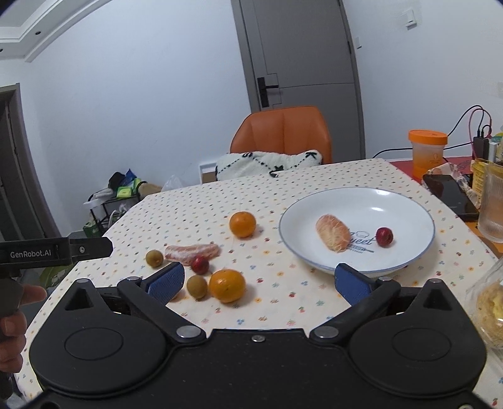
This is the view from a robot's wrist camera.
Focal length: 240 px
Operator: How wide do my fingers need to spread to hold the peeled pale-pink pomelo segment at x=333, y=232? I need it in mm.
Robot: Approximately 37 millimetres
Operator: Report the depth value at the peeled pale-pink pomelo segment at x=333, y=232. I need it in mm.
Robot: Approximately 294 millimetres
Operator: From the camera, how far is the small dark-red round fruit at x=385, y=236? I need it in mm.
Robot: Approximately 260 millimetres
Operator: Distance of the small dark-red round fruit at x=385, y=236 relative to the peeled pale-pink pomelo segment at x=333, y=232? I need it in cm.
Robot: Approximately 6.9 centimetres
